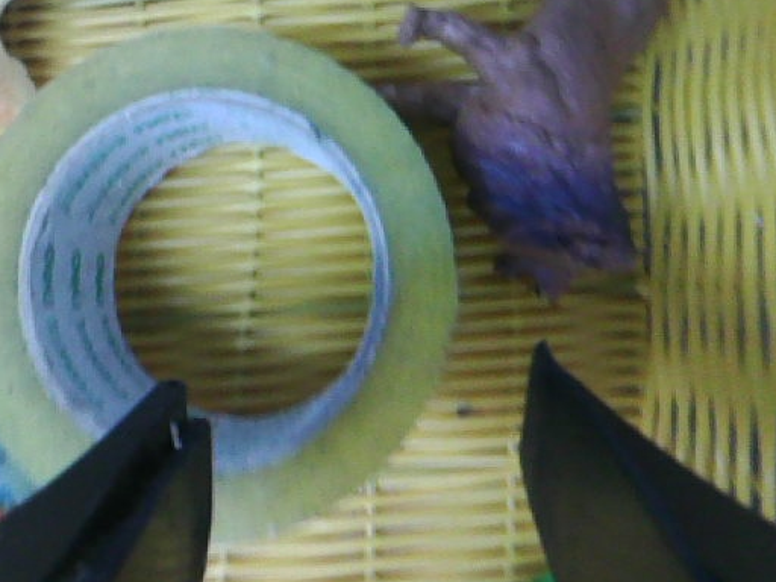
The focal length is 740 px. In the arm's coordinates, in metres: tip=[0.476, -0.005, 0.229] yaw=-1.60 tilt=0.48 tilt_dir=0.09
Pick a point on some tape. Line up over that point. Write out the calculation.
Tape: at (203, 273)
Where the gripper would land: (377, 400)
Offset right in the image ≈ -0.052 m
Offset up in the image ≈ 0.031 m
Image right, in the arm's axes = (cos(yaw), sin(yaw)) = (cos(-1.60), sin(-1.60)) = (-0.029, -1.000)
Image up, in the arm's axes = (-sin(yaw), cos(yaw)) = (1.000, -0.029)
Move = offset right · image right + offset up · image up = -0.052 · (-0.029, -1.000) + 0.031 · (1.000, -0.029) = (0.033, 0.051) m
Goal = tip + move = (0.476, -0.005) + (0.033, 0.051) = (0.509, 0.046) m
Distance to move = √(0.033² + 0.051²) = 0.061 m
Lined up before the move (within 0.02 m)? 0.061 ≥ 0.02, so no
